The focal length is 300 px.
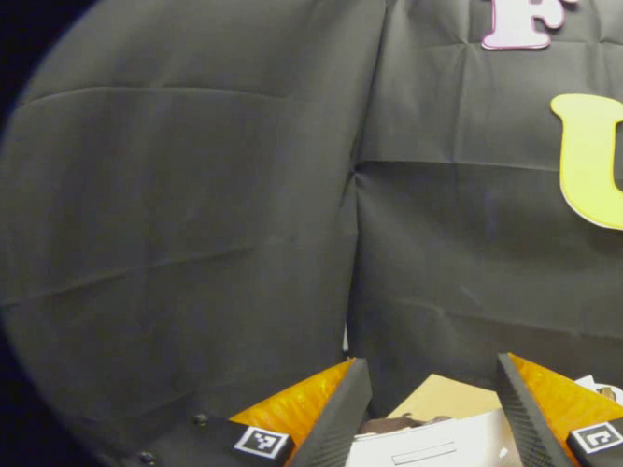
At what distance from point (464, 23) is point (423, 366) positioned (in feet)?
3.797

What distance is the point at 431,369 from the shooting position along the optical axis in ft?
2.354

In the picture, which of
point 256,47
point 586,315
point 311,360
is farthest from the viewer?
point 311,360

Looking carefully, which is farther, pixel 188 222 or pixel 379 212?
pixel 379 212

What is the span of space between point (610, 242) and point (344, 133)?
0.727 meters

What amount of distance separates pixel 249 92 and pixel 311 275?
1.783 ft

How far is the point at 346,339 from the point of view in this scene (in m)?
0.945

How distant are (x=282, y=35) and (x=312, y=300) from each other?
31.51 inches

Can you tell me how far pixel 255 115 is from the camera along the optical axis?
2.143 feet

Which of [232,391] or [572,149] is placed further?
[232,391]

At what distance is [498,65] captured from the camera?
525 mm

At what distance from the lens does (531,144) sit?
48.8 cm

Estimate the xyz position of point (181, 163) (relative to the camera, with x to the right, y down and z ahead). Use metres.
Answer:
(-0.299, -0.162, 0.599)

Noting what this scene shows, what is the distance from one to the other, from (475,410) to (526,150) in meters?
0.694

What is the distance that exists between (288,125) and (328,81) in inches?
7.30

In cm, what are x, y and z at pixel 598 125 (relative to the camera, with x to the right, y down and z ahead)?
(56.5, -27.7, 36.4)

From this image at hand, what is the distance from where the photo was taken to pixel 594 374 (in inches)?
15.04

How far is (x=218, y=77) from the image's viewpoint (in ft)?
1.915

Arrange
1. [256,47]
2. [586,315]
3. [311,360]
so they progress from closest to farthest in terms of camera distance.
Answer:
[586,315], [256,47], [311,360]

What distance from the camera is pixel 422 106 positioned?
2.249ft

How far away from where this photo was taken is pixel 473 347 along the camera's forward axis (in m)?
0.620

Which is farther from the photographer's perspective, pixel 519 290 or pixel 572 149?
pixel 519 290

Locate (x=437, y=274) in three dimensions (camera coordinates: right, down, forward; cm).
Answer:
(30.8, 11.7, 68.1)
